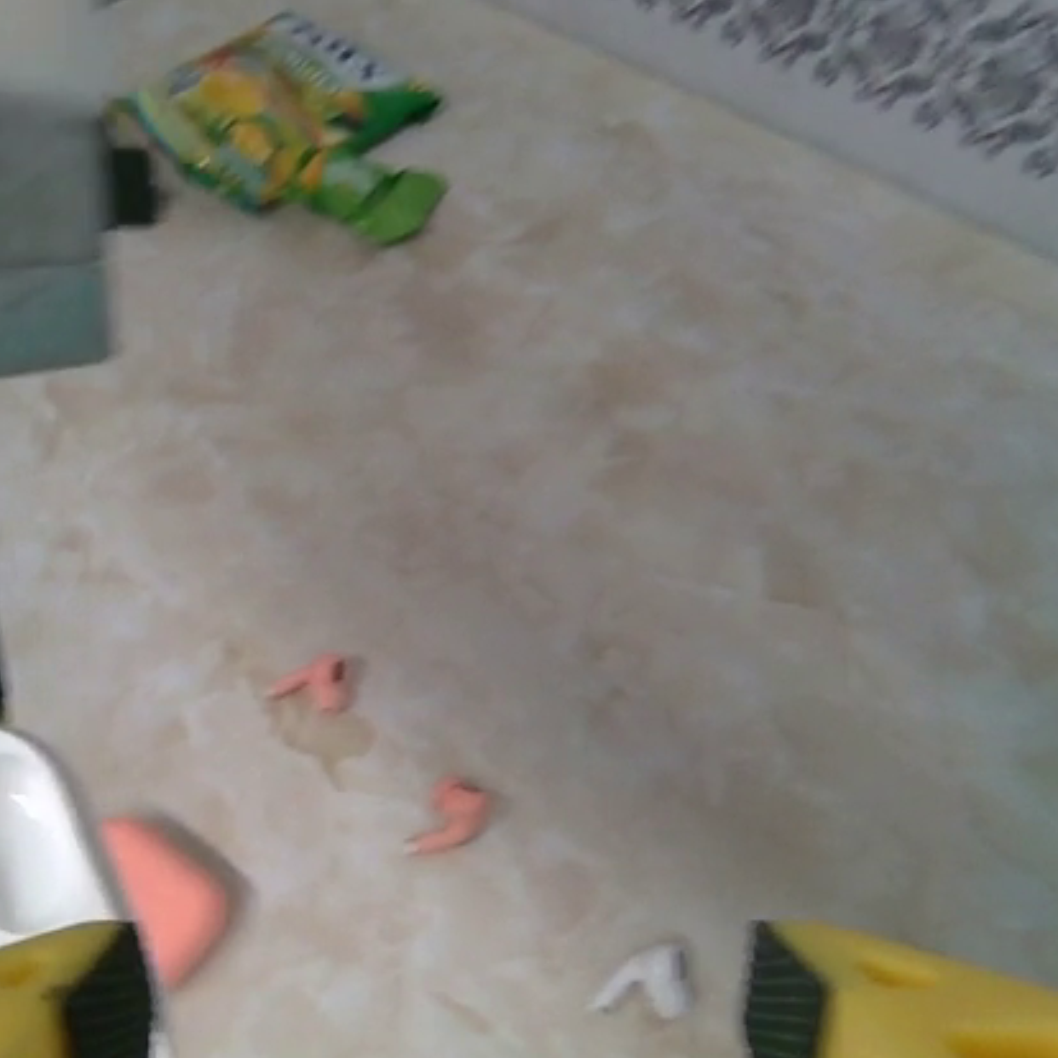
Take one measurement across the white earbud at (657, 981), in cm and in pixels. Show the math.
Actual size ≈ 2.6 cm
Edges: (606, 981), (688, 981)
Apparent size = 688 - 606 = 82 px
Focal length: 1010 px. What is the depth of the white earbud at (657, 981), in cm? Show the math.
Distance from the camera = focal length · actual size / apparent size = 1010 · 2.6 / 82 = 32.0 cm
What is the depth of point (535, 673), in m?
0.39
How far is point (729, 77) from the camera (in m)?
0.57
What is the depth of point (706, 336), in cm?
48.4
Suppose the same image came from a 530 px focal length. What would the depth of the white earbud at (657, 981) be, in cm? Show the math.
Distance from the camera = focal length · actual size / apparent size = 530 · 2.6 / 82 = 16.8 cm
